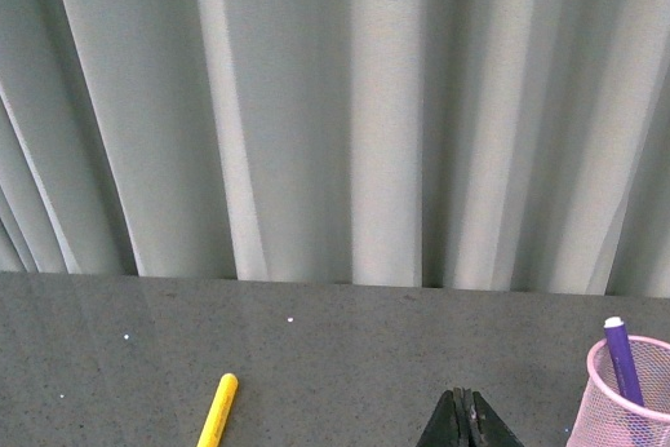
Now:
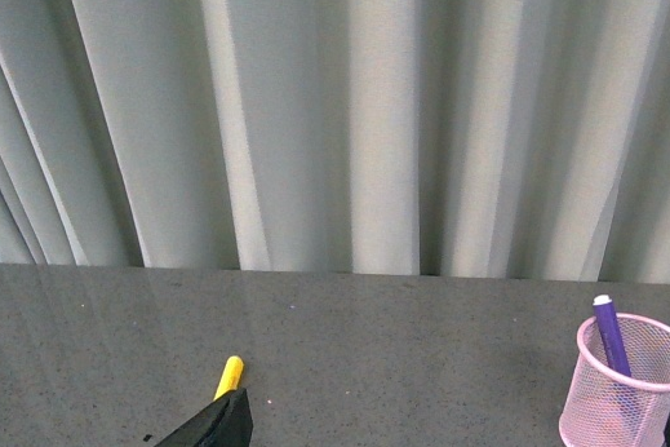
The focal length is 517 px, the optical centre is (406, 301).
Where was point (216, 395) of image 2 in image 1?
[209, 416]
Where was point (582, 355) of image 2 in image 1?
[593, 381]
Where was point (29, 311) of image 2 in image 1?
[17, 323]
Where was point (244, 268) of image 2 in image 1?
[241, 277]
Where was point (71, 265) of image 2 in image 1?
[63, 273]
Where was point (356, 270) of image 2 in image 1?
[356, 281]
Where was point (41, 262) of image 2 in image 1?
[32, 270]
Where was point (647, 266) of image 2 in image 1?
[656, 279]
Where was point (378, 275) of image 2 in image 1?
[379, 287]
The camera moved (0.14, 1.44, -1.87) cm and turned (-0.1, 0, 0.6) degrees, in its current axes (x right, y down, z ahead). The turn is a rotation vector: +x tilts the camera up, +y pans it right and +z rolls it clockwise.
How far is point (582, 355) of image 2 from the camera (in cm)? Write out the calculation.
In image 1: (593, 381)
Lens distortion: small
Without the rotation = (593, 381) rotated by (0.1, 0, -0.6) degrees = (594, 378)
Disparity in y = 378 - 355 = 23 px
Pixels from centre = 378 - 301 = 77 px
Depth = (focal length × move down - pixels from centre × move ahead) / disparity = (517 × 1.44 - 77 × (-1.87)) / 23 = (744.48 - (-143.99)) / 23 = 888.47 / 23 = 38.6 cm
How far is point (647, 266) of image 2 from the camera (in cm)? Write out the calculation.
In image 1: (656, 279)
Lens distortion: small
Without the rotation = (656, 279) rotated by (0.1, 0, -0.6) degrees = (656, 275)
Disparity in x = 656 - 647 = 9 px, too small to triangulate
Depth by eye ≈ 68.1 cm
